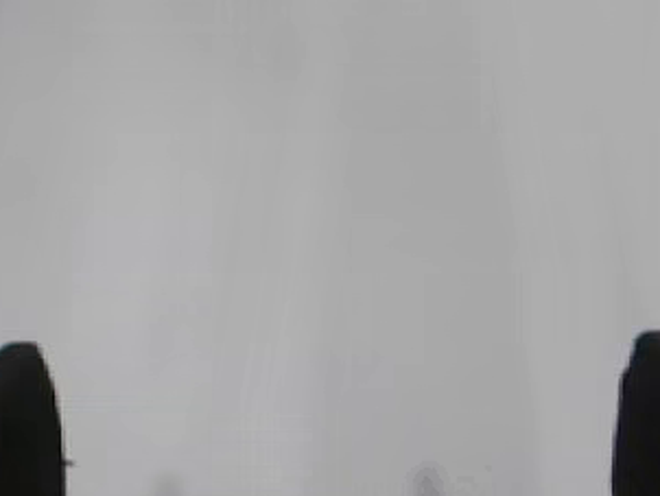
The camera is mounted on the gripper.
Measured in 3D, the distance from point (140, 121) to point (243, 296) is 3.0 inches.
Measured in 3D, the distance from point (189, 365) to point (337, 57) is 5.0 inches.
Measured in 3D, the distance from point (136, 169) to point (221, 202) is 1.2 inches.
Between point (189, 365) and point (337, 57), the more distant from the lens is point (337, 57).
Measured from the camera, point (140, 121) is 14.2 inches away.
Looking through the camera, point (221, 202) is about 13.5 inches away.
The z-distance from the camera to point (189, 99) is 14.4 inches.
